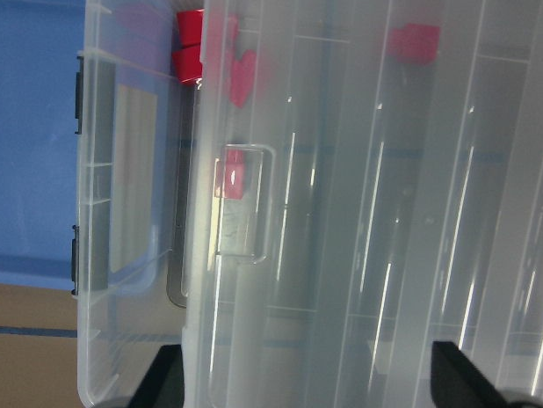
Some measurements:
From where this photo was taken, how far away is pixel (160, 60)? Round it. Close to 39 cm.
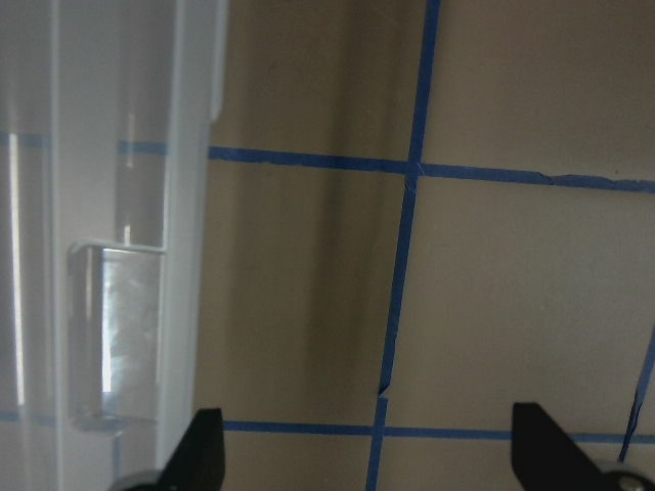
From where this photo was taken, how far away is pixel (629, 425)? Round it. Close to 45 cm.
